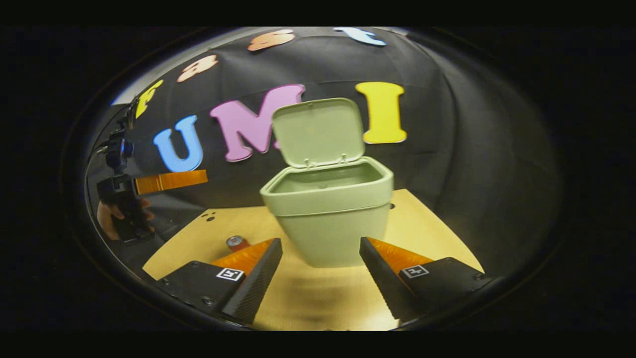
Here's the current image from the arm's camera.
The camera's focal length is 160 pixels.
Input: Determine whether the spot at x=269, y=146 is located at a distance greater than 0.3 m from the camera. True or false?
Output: true
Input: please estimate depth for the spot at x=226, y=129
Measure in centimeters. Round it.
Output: 49
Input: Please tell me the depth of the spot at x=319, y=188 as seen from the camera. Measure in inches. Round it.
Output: 18
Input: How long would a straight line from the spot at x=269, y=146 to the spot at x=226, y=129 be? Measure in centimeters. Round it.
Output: 19
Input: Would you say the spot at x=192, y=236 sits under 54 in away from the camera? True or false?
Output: true
